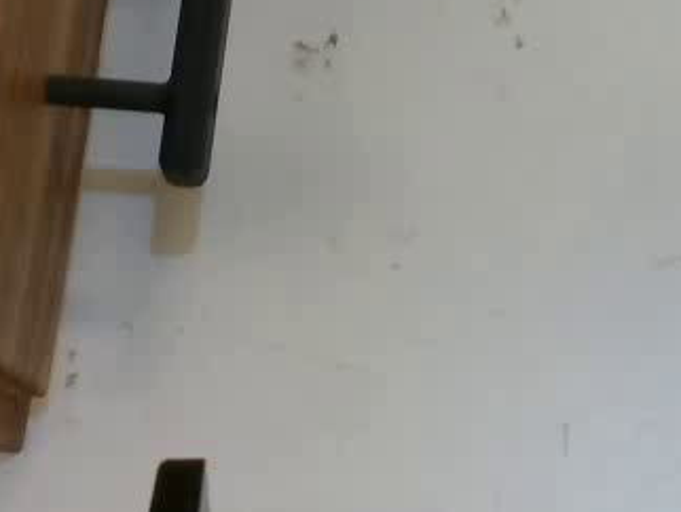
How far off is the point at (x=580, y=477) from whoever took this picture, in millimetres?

429

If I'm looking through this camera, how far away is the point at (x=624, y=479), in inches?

17

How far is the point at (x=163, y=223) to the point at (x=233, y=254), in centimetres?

3

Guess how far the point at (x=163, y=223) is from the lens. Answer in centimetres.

47

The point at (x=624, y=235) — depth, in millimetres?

453

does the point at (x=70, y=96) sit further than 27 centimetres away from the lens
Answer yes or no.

yes

